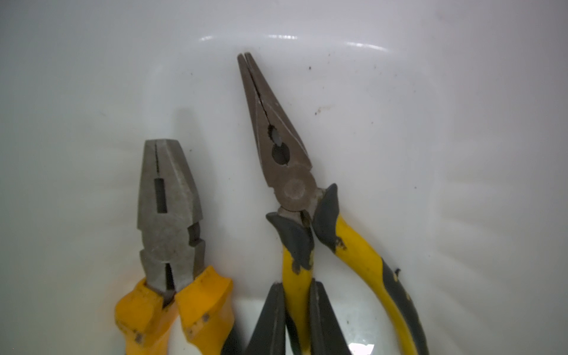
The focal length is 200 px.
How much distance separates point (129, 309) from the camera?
8.5 cm

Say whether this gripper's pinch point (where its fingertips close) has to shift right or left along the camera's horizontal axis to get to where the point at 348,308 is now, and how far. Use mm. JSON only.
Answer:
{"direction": "right", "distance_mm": 28}

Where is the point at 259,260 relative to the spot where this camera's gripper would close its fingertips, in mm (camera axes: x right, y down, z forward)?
(-17, -12, 5)

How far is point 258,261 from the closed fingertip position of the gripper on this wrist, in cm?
2.1

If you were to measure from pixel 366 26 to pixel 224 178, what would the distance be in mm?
93

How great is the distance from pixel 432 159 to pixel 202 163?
10.9cm

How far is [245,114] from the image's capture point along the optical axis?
9.5 cm

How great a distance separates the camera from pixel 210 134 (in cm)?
9.6

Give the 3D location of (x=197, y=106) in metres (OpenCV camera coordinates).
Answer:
(-0.046, -0.032, 0.095)

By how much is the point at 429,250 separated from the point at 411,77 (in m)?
0.077

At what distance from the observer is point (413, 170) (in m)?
0.094

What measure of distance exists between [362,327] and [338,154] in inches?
3.27

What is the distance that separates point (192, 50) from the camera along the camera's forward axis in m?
0.093

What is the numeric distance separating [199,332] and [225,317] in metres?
0.011

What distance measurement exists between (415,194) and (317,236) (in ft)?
0.170

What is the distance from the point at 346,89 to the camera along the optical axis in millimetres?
93

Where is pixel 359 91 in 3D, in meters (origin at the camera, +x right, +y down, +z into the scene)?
(0.030, -0.038, 0.092)

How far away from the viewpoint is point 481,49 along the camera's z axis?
0.291 ft

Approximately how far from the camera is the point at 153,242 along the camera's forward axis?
8.5 cm

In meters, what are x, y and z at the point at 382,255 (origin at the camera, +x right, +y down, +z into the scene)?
(0.044, 0.036, 0.098)

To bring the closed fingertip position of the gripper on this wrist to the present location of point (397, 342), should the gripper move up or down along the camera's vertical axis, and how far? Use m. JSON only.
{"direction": "down", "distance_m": 0.028}

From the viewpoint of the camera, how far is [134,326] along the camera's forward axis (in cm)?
8.3
